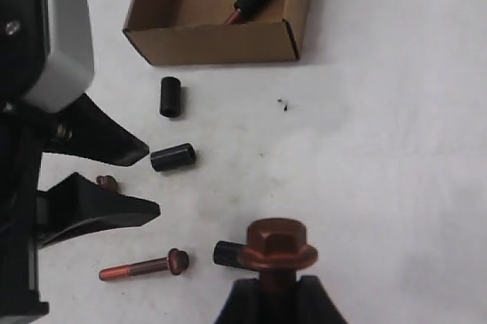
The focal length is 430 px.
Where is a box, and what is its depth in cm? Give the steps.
Position in the image: (218, 40)
Opposite edges: (123, 25), (305, 25)
Apparent size = 305 - 123 = 182 px
Actual size: about 15.8 cm
Depth = focal length * actual size / apparent size = 430 * 15.8 / 182 = 37.3 cm
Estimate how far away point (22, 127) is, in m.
0.18
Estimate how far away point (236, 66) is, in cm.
39.9
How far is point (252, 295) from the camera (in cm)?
10.3
